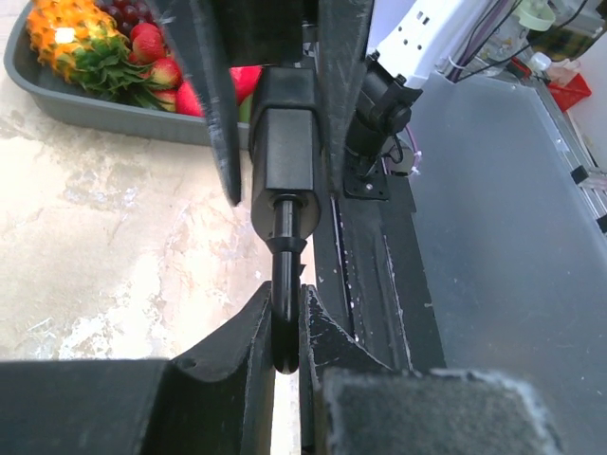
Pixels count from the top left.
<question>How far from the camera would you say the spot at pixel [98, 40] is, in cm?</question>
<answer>About 43 centimeters</answer>
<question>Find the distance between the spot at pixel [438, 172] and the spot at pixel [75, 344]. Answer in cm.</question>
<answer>About 55 centimeters</answer>
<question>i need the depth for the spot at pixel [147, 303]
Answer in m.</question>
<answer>About 0.38 meters</answer>
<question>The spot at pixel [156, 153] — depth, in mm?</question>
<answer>About 478 millimeters</answer>
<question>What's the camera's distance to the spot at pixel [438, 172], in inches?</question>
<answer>About 24 inches</answer>
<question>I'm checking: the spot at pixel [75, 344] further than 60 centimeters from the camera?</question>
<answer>Nope</answer>
